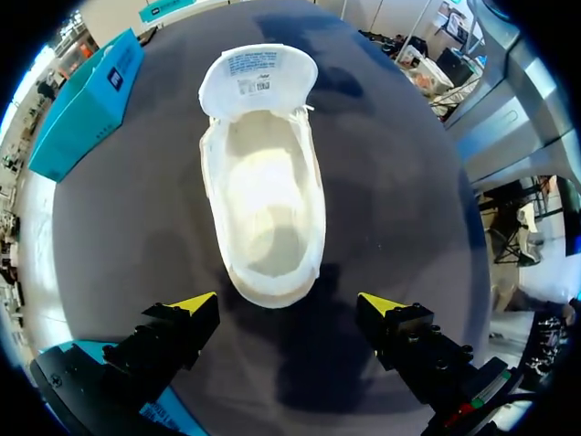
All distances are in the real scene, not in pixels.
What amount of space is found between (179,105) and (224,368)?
0.417m

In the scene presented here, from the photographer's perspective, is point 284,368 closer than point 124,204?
Yes

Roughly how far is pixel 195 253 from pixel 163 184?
0.366 feet

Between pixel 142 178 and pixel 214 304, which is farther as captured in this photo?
pixel 142 178

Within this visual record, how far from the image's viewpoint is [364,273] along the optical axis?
0.221 meters

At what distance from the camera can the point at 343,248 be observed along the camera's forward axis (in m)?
0.226

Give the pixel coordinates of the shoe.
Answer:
[264,208]

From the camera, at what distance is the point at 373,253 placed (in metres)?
0.226

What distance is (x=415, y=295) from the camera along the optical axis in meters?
0.218

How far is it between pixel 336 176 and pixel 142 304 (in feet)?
1.074

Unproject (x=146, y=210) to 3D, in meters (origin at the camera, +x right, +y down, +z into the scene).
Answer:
(-0.205, -0.012, 0.220)

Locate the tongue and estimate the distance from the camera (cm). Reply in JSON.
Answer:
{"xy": [258, 67], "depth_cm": 9.6}

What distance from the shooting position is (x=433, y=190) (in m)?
0.250

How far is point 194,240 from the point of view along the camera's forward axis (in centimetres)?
21.8

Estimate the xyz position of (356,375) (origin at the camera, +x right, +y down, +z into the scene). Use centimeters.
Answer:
(9.4, 22.1, 19.3)

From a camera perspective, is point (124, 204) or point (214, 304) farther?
point (124, 204)

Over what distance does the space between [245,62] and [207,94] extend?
0.102 ft

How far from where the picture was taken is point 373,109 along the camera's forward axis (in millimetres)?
271

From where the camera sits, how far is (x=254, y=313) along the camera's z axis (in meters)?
0.206
